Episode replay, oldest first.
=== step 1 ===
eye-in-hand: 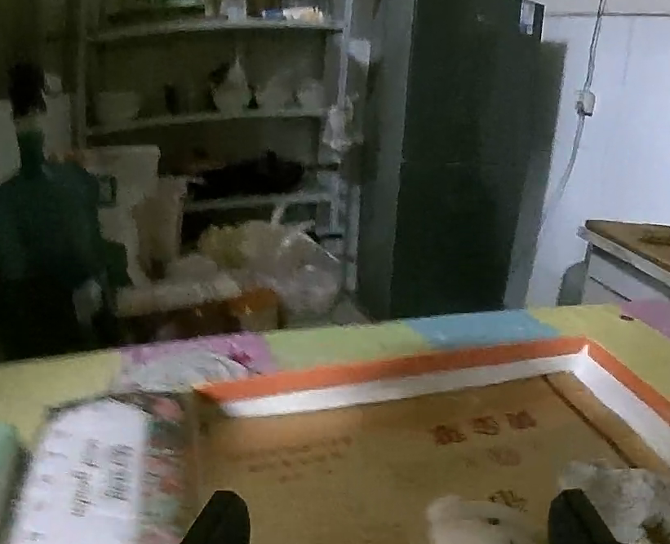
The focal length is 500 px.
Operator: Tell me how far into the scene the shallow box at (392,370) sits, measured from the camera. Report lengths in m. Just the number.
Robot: 0.32
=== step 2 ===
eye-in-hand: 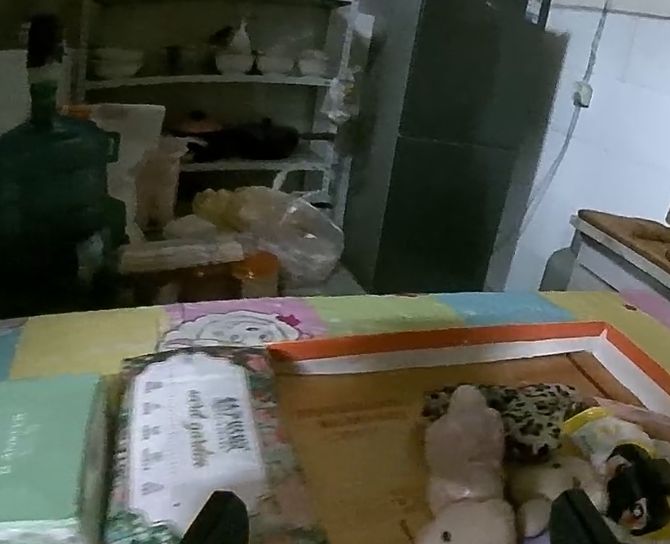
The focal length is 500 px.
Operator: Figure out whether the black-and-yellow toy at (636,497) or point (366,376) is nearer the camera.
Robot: black-and-yellow toy at (636,497)
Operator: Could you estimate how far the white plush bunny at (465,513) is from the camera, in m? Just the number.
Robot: 0.18
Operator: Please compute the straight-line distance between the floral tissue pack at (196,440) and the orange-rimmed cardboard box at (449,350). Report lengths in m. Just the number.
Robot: 0.21
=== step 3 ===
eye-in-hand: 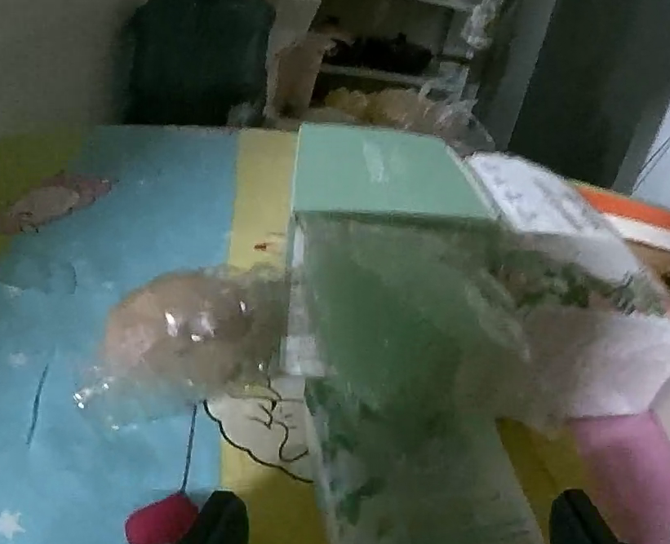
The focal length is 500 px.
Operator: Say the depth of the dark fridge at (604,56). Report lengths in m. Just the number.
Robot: 1.65
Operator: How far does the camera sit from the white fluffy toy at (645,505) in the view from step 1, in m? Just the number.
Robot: 0.19
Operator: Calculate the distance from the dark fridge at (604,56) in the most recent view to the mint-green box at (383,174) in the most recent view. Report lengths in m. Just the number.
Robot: 1.99
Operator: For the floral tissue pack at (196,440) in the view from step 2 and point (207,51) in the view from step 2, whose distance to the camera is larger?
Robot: point (207,51) in the view from step 2
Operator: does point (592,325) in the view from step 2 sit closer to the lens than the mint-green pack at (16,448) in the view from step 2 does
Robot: No
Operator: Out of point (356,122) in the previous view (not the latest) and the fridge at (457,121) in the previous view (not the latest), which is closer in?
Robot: fridge at (457,121) in the previous view (not the latest)
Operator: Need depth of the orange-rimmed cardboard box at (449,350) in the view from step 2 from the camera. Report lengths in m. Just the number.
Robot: 0.35
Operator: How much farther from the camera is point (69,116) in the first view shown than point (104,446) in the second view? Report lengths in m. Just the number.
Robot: 1.39
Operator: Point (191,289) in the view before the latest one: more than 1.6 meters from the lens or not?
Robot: No
